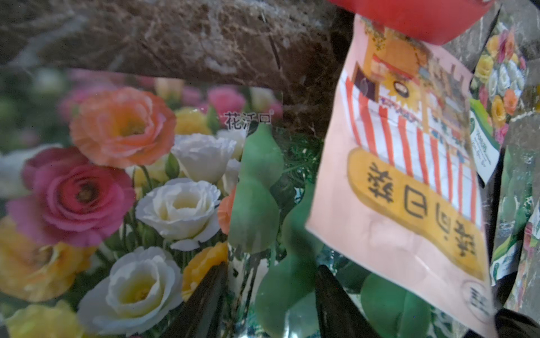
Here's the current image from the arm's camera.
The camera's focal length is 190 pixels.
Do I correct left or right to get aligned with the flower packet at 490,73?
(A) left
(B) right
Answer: B
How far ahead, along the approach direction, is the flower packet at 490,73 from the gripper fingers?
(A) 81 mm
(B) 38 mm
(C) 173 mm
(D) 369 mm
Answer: C
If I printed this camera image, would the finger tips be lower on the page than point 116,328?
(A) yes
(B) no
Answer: B
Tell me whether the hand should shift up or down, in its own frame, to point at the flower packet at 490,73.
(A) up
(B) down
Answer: A
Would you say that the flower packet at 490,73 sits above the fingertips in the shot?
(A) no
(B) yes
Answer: B
